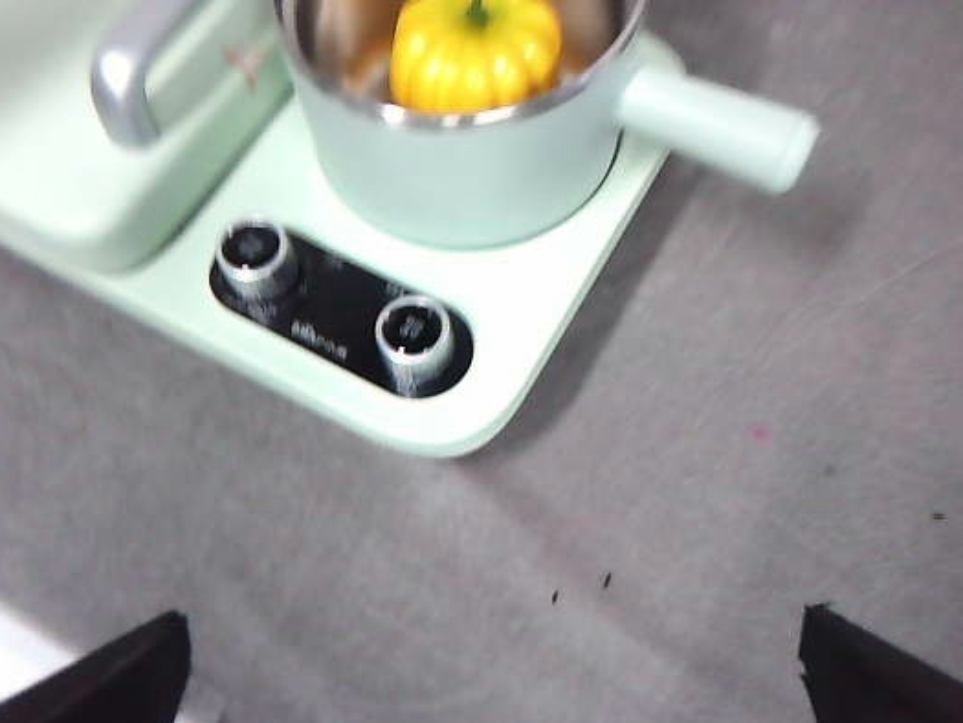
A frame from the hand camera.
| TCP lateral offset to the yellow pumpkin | 0.4 in to the left |
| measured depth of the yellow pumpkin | 14.5 in |
